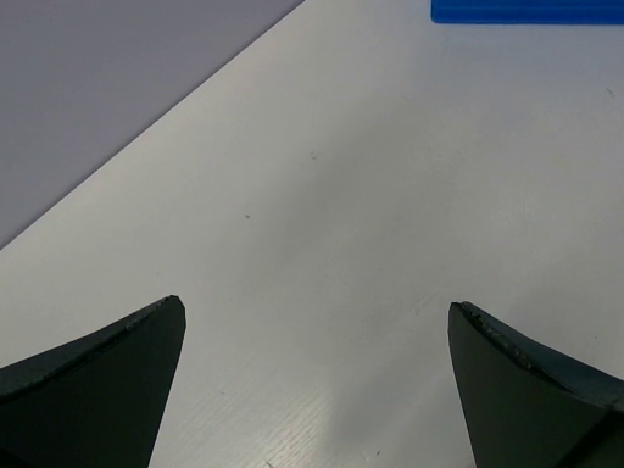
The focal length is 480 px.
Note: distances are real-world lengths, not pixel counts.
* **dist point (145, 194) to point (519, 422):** 42.1 cm
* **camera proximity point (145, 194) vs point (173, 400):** point (173, 400)
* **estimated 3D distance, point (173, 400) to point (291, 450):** 10.4 cm
